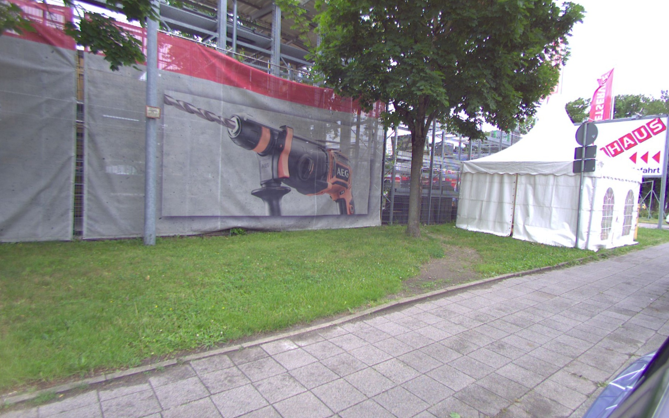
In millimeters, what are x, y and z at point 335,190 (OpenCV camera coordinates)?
(35, -517, 10223)

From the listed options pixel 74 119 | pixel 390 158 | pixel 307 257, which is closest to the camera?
pixel 307 257

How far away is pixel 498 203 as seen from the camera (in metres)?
11.5

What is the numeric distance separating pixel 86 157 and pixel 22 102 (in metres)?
1.21

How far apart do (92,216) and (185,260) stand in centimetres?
249

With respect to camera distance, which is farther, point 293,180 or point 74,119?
point 293,180

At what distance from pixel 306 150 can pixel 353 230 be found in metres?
2.43

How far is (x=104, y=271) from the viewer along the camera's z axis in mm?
4828

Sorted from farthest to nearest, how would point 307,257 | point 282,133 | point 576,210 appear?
point 576,210, point 282,133, point 307,257

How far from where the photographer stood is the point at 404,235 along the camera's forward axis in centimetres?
899

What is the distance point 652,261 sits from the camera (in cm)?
858

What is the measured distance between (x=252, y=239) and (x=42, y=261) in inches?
141

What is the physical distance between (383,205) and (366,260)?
543 cm

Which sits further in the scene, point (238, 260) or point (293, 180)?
point (293, 180)

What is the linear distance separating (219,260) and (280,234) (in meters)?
2.93

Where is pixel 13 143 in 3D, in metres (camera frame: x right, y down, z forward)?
(-5.34, -1.05, 5.93)

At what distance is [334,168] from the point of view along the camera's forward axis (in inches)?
401

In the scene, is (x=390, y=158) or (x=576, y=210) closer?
(x=576, y=210)

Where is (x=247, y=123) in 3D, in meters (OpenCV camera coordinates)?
(-2.08, -1.98, 8.52)

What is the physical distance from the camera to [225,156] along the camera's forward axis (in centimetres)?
820

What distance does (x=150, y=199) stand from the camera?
6.72m

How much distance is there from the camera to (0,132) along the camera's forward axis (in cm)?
585

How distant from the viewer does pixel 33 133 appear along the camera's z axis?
239 inches
